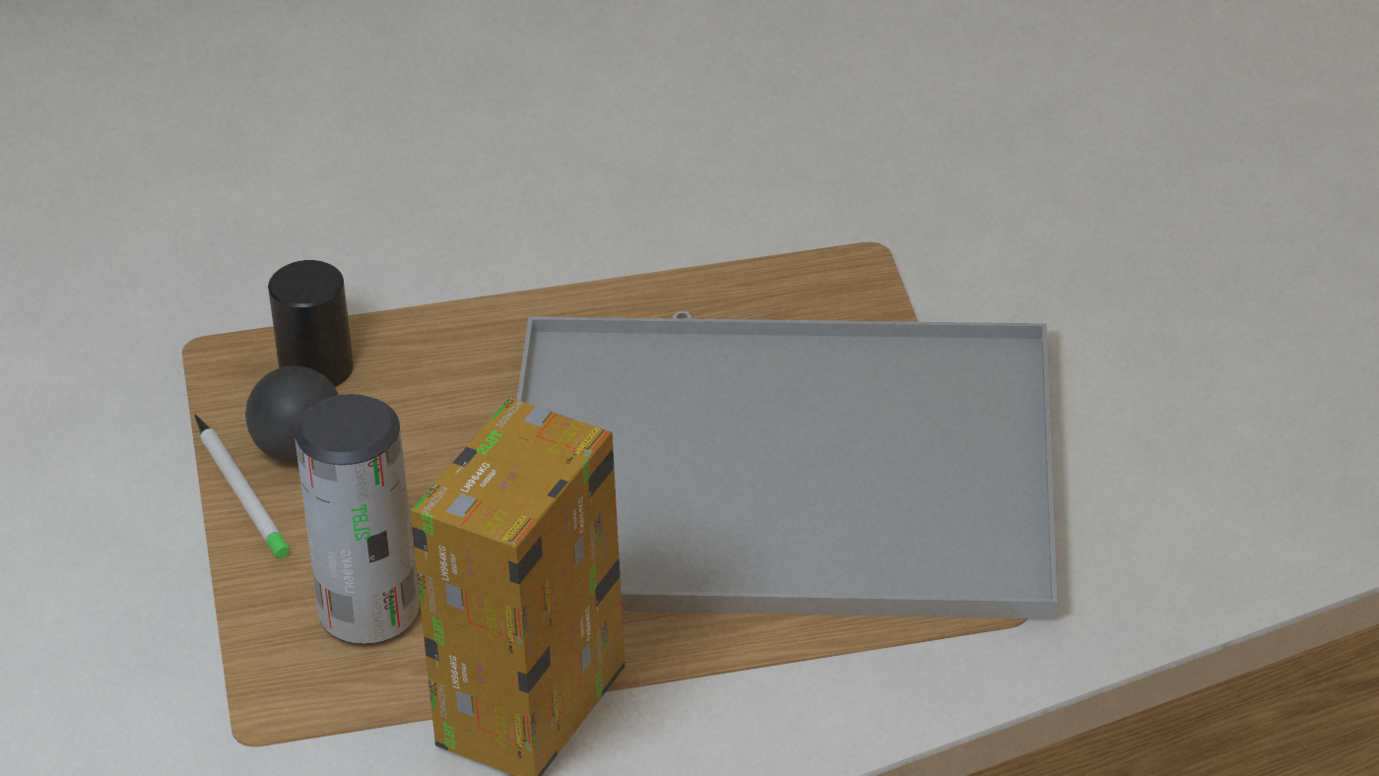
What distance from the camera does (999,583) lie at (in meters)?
1.839

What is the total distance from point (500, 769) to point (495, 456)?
0.558 ft

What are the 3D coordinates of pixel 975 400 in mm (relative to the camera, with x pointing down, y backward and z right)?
(7, -1953, 161)

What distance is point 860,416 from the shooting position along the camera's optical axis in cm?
194.5

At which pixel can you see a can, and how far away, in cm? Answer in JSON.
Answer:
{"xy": [358, 518], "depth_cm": 175.8}

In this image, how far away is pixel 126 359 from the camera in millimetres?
2007

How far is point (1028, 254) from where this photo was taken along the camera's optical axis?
6.757ft

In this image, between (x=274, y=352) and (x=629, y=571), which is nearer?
(x=629, y=571)

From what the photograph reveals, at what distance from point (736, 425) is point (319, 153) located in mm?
373

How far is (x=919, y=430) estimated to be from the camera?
1.934 metres

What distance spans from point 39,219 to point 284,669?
0.433m

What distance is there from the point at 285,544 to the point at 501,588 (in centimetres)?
24.6

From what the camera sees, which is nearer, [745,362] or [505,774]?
[505,774]

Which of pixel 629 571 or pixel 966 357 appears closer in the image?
pixel 629 571

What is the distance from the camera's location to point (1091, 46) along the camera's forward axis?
7.287 ft

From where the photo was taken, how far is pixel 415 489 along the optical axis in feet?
6.274

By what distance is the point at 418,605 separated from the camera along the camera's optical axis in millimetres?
1831

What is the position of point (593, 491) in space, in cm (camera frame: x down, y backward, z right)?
(5.1, -169.9, -4.7)

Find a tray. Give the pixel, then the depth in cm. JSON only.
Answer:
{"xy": [817, 461], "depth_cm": 191.7}
